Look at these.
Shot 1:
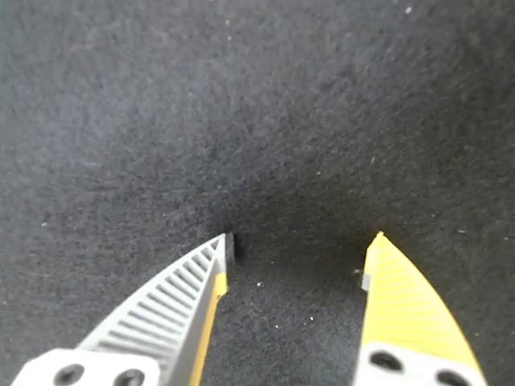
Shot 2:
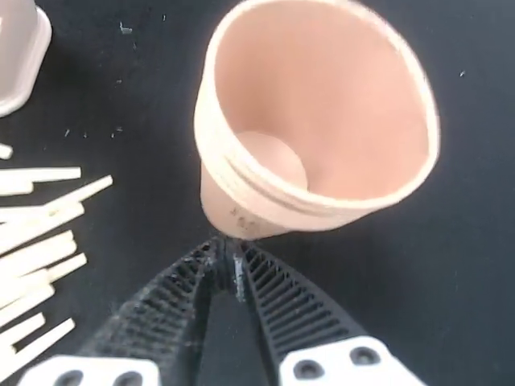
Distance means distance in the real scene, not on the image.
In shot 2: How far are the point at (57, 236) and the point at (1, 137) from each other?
59 millimeters
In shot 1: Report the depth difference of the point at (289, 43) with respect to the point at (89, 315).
-36 millimeters
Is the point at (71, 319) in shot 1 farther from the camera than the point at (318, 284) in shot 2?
no
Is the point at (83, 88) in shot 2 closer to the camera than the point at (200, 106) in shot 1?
no
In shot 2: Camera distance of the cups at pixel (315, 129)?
179 millimeters
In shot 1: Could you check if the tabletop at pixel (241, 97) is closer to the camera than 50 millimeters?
no
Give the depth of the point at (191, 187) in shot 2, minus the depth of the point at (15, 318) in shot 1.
96 millimeters
